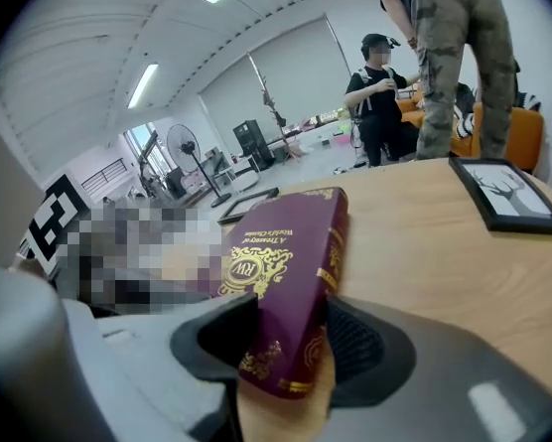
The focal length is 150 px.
Question: What's nearer the camera in this picture, the point at (x=190, y=122) or the point at (x=372, y=265)?
1) the point at (x=190, y=122)
2) the point at (x=372, y=265)
Answer: 2)

Question: Which one is deeper in the image, the point at (x=302, y=275) or the point at (x=245, y=110)?
1) the point at (x=245, y=110)
2) the point at (x=302, y=275)
Answer: 1)

Question: closest to cam between the point at (x=247, y=150) and the point at (x=196, y=177)?
1) the point at (x=247, y=150)
2) the point at (x=196, y=177)
Answer: 1)

Question: Along the viewing direction, how far away is the point at (x=159, y=189)?
1) 21.1 ft
2) 13.9 ft
Answer: 2)

